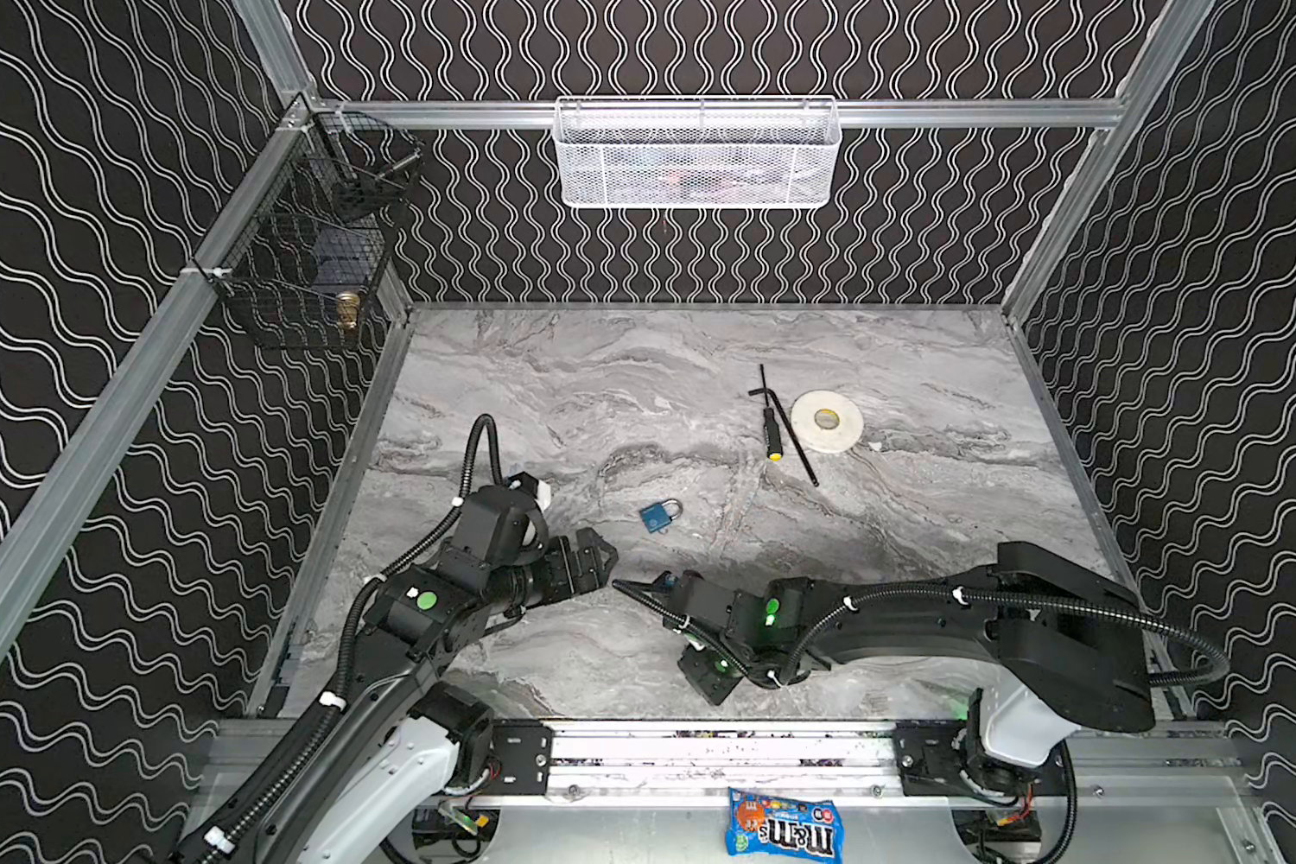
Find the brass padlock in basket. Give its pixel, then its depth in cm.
(347, 300), 82.6 cm
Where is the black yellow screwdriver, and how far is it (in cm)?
(771, 438), 101.4 cm
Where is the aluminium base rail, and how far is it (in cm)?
(587, 764), 76.5 cm
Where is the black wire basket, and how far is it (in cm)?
(297, 264), 94.4 cm
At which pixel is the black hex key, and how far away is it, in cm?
(768, 390), 109.5 cm
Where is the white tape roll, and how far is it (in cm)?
(829, 422), 106.0 cm
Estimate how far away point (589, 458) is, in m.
1.022
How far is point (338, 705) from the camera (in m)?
0.475
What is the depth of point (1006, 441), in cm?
104.0
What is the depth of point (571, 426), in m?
1.059
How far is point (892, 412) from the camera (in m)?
1.077
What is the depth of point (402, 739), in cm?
61.8
